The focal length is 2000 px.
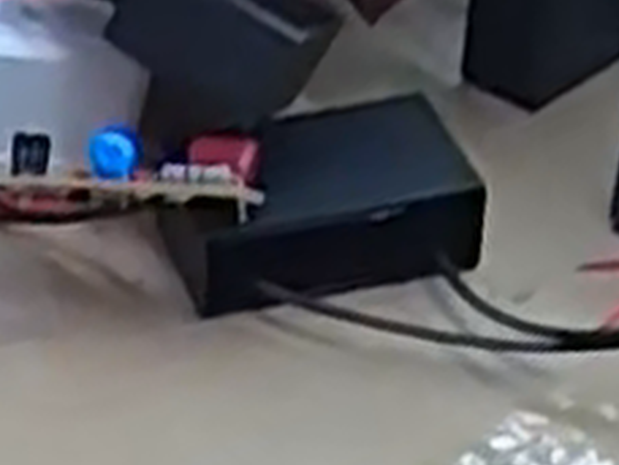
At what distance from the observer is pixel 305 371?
0.314 metres

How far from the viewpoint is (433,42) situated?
40.3 centimetres

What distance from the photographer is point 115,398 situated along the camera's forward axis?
307 mm

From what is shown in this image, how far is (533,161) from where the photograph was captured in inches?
14.11

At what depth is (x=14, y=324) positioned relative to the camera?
32.0 cm

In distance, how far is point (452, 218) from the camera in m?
0.328

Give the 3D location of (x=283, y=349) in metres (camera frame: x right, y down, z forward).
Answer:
(-0.004, 0.019, 0.319)

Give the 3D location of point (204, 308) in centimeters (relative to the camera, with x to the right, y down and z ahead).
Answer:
(-1.7, 1.2, 32.3)

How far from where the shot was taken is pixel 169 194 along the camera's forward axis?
0.306 meters

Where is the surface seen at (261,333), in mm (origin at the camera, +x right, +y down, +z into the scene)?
(-8, 16, 321)

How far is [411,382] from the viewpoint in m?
0.313

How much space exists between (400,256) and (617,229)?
40 millimetres

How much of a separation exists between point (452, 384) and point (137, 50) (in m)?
0.074

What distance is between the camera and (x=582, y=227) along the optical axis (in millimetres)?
345
